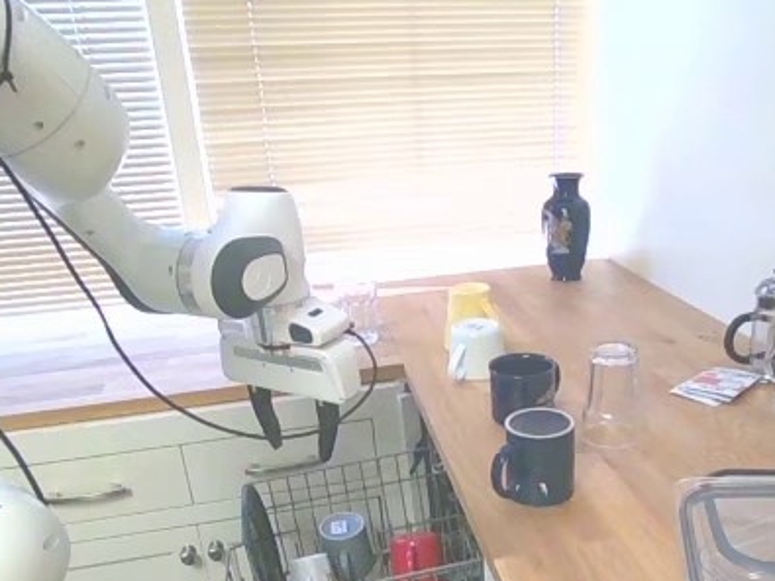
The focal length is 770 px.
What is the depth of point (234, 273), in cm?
79.2
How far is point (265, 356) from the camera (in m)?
0.963
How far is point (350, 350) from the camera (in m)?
0.926
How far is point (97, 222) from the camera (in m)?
0.768
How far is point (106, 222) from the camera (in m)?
0.780
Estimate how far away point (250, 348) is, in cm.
97.2
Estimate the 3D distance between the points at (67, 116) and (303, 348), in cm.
37.3
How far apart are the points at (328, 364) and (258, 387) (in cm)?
14.9
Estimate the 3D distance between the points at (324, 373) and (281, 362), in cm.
6.8
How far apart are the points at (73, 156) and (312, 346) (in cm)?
34.9
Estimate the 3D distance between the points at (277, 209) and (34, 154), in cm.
29.3
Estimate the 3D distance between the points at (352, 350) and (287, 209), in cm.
18.0
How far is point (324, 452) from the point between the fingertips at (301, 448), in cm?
5.2
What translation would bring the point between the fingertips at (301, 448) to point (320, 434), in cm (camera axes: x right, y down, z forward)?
3.4, -2.1, -4.7
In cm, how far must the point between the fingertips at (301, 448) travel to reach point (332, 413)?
8.6
